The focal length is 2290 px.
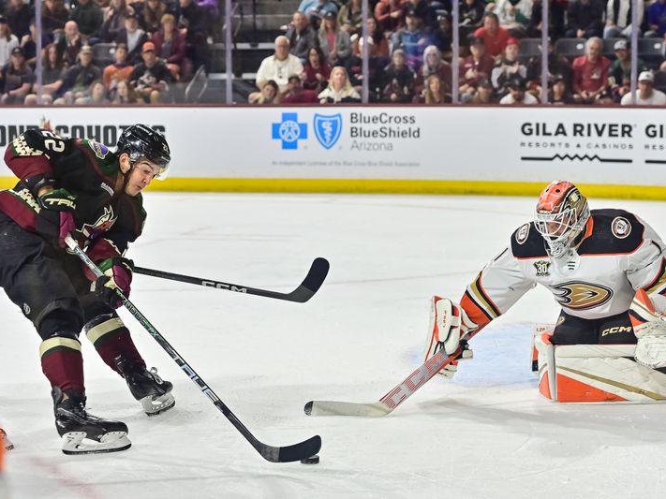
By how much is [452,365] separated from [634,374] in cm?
58

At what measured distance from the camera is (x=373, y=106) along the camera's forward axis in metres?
18.8

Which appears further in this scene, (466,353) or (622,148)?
(622,148)

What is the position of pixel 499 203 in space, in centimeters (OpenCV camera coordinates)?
(128, -35, 1759)

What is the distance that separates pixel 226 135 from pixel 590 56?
321cm

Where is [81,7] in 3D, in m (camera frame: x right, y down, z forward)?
(-2.14, -2.06, 19.58)

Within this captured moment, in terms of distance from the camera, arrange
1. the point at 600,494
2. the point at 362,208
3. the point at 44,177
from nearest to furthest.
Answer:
1. the point at 600,494
2. the point at 44,177
3. the point at 362,208

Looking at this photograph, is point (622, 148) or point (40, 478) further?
point (622, 148)

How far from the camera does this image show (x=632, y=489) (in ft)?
18.3

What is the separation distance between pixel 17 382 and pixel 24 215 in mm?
1220

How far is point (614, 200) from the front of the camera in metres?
17.7

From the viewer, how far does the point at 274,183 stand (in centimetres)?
1923

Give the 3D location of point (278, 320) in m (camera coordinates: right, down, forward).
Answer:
(-0.23, 0.30, 9.60)

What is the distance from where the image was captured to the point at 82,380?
6.22m

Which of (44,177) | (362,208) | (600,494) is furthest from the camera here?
(362,208)

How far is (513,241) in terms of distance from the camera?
716 cm

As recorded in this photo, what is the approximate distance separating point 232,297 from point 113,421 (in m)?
4.23

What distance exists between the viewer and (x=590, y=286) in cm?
709

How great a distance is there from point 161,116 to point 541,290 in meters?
8.78

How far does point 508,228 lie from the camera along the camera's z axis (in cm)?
1506

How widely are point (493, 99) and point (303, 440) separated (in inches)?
487

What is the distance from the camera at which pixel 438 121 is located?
1873cm

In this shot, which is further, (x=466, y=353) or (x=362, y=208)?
(x=362, y=208)
